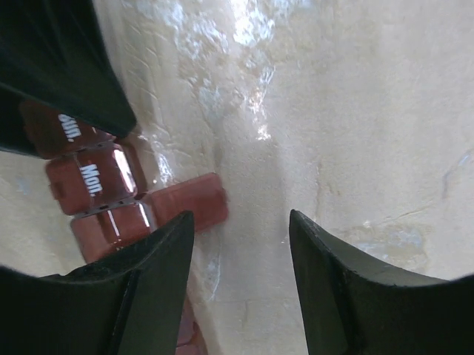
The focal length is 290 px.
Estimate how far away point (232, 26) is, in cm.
15.0
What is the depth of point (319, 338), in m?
0.090
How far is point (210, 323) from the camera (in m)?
0.183
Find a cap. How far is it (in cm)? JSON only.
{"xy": [92, 179], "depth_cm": 13.7}
